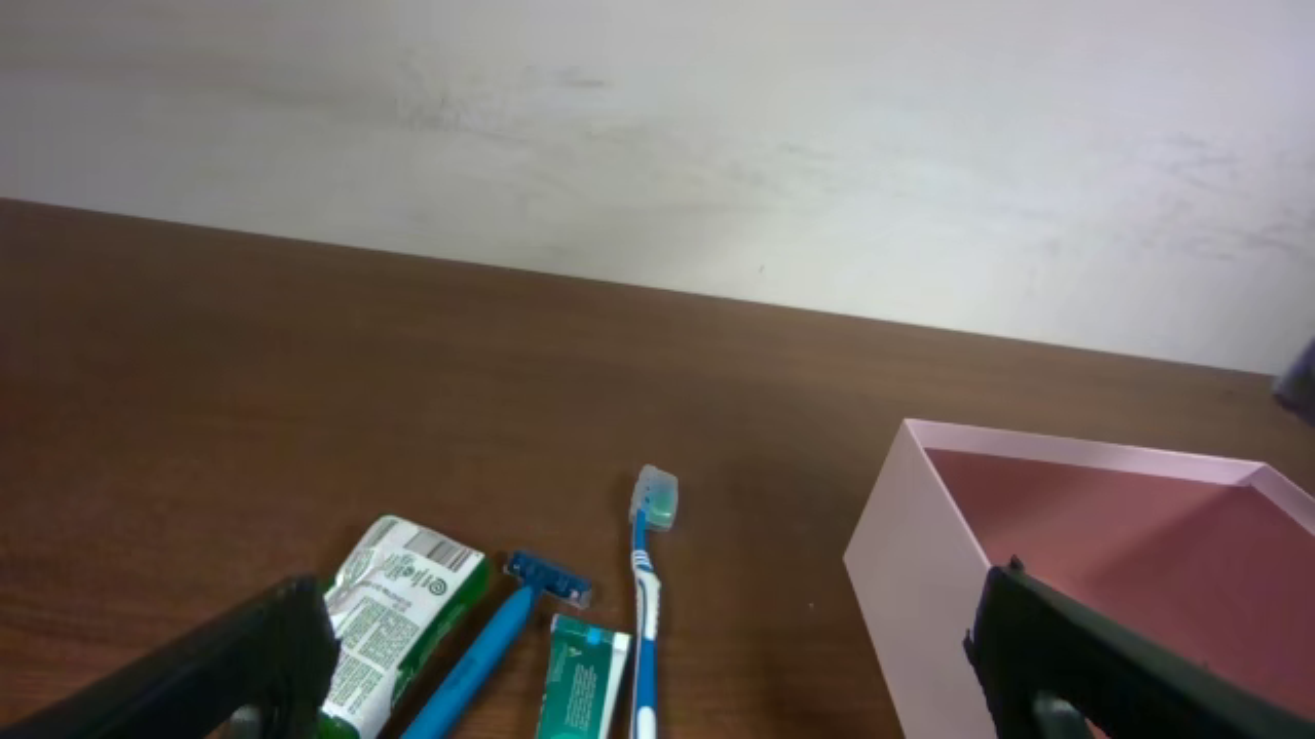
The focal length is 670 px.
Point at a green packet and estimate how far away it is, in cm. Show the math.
Location: (414, 575)
Endpoints: (329, 591), (424, 662)
Apparent size = √((424 - 329)² + (662 - 591)²) = 119 px
Physical size ≈ 4.6 cm
Distance from the camera = focal length × physical size / apparent size = 670 × 4.6 / 119 = 25.9 cm
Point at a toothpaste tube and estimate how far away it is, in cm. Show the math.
Location: (590, 649)
Endpoints: (548, 676), (618, 685)
Apparent size = √((618 - 548)² + (685 - 676)²) = 71 px
Physical size ≈ 2.7 cm
Distance from the camera = focal length × physical size / apparent size = 670 × 2.7 / 71 = 25.5 cm
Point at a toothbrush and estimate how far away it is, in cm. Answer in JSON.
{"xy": [654, 485], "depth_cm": 36.1}
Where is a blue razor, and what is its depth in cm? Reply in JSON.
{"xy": [541, 575], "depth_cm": 30.0}
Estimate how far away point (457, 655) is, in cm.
26.9
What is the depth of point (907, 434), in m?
0.307
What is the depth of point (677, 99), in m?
0.548
